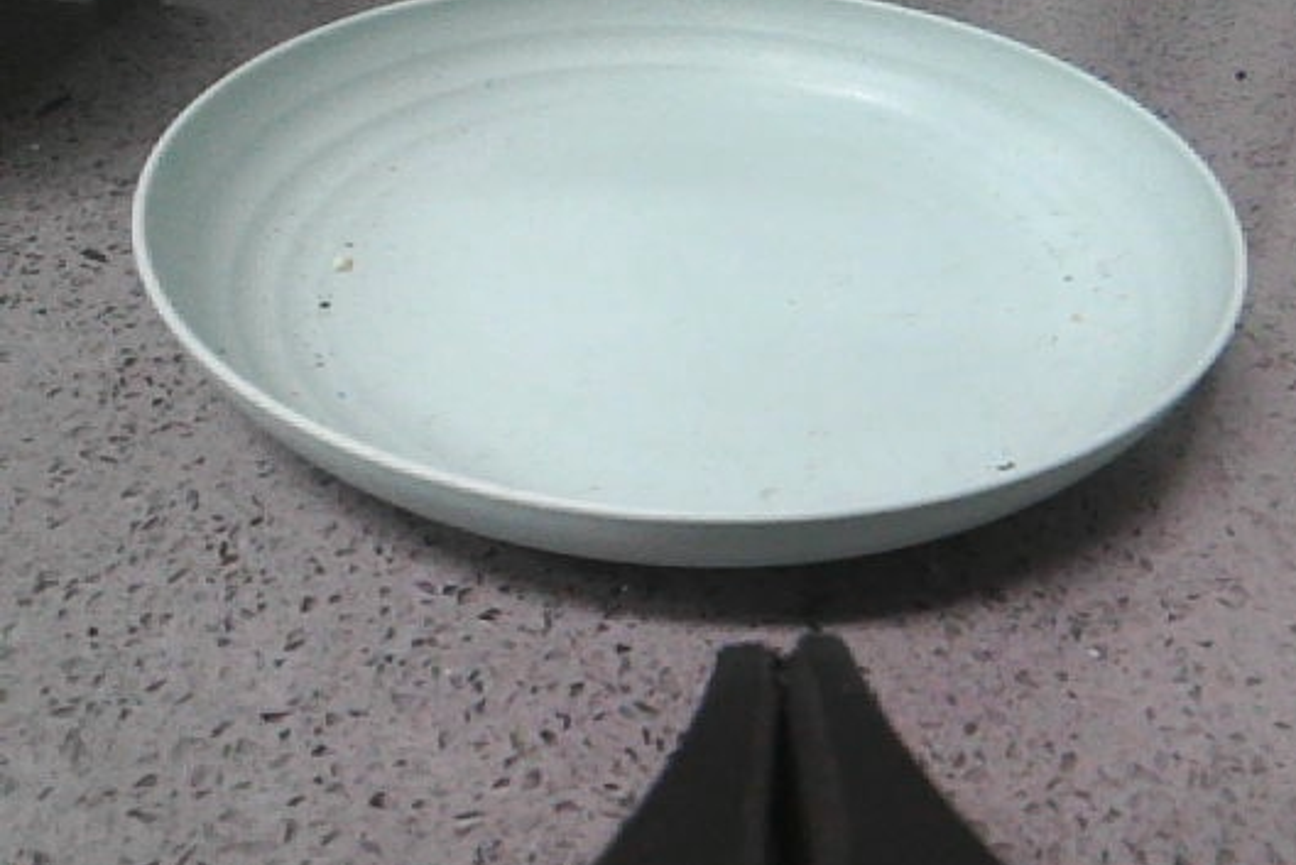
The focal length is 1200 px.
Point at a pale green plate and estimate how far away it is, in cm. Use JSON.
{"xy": [689, 248], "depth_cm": 25.9}
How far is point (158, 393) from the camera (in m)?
0.21
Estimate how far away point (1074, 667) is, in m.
0.18
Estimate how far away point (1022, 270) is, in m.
0.26
